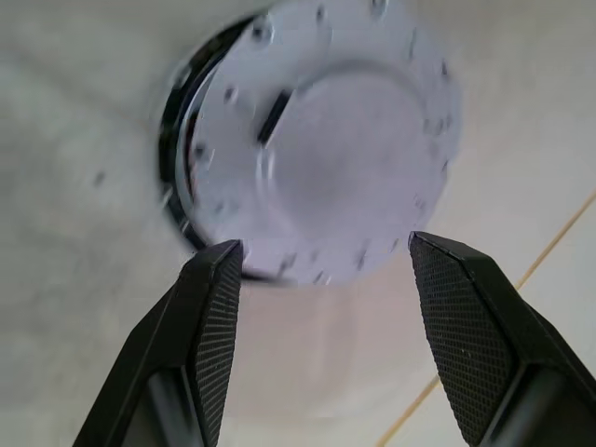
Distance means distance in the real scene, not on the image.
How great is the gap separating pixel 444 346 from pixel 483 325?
0.059ft

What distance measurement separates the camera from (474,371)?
68 millimetres

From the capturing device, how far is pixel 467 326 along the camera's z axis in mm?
71

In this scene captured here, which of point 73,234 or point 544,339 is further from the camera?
point 73,234

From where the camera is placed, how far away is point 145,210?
12.2 cm

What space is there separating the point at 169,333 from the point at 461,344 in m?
0.06

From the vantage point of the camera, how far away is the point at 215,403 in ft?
0.23

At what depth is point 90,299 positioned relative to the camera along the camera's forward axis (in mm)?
126

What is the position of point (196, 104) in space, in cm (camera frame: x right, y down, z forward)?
(-2.9, -3.6, 11.1)

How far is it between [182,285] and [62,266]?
7.3 cm

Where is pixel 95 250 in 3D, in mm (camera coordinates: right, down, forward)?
(-66, 9, 121)

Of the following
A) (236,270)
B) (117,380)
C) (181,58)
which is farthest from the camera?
(181,58)

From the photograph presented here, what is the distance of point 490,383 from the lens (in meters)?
0.06

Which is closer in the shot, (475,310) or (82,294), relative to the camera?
(475,310)

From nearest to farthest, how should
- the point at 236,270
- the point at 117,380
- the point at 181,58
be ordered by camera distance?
the point at 117,380
the point at 236,270
the point at 181,58

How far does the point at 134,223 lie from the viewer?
122mm

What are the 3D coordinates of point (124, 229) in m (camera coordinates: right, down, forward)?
(-0.056, 0.002, 0.122)

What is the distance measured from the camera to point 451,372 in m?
0.08

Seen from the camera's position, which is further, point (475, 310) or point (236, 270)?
point (236, 270)

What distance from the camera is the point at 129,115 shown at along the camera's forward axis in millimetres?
113

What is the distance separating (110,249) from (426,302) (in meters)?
0.10

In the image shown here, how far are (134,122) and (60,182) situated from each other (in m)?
0.03

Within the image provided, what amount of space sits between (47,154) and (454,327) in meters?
0.12
